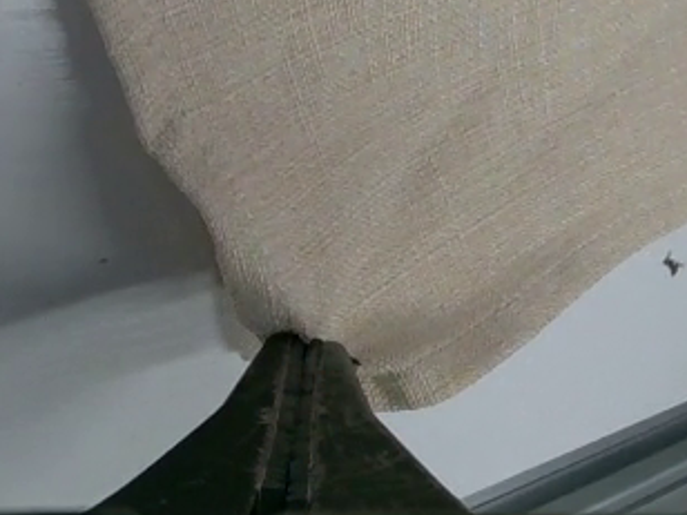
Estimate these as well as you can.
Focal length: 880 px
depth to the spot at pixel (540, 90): 18.5cm.
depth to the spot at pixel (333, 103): 15.8cm.
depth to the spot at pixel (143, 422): 17.7cm.
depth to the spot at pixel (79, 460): 17.2cm.
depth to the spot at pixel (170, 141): 14.3cm.
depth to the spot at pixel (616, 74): 19.5cm.
